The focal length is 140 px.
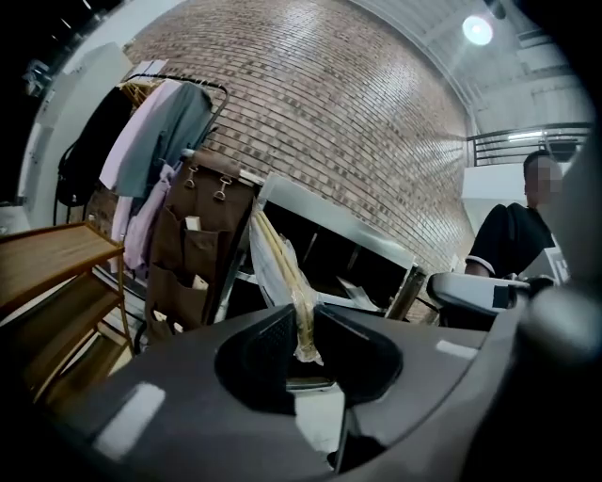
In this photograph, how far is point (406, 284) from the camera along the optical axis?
64.0 centimetres

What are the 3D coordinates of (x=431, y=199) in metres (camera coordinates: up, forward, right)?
(0.471, 1.281, 1.506)

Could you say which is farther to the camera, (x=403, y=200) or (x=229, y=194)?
(x=403, y=200)

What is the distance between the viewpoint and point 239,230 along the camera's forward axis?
0.403 metres

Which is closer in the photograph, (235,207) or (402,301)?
(235,207)

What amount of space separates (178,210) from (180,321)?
15.31 inches

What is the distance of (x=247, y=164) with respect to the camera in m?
0.818

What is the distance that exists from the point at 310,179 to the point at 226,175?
686 mm

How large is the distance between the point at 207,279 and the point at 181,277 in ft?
0.314

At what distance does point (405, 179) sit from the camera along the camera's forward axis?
1.136 m

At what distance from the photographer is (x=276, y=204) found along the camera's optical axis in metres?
0.399

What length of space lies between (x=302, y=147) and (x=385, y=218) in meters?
0.900

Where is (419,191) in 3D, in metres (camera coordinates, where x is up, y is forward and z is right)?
(0.510, 1.211, 1.256)

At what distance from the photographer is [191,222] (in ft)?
1.022

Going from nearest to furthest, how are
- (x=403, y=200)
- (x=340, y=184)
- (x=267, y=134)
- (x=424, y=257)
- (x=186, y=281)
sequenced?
(x=186, y=281) < (x=267, y=134) < (x=340, y=184) < (x=403, y=200) < (x=424, y=257)

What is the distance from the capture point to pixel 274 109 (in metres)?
0.779

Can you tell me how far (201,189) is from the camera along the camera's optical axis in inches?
13.90

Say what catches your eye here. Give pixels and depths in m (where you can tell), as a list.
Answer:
- brown hanging organiser [198,235]: 0.326 m
- slipper [279,267]
- black cart [329,249]: 0.975 m
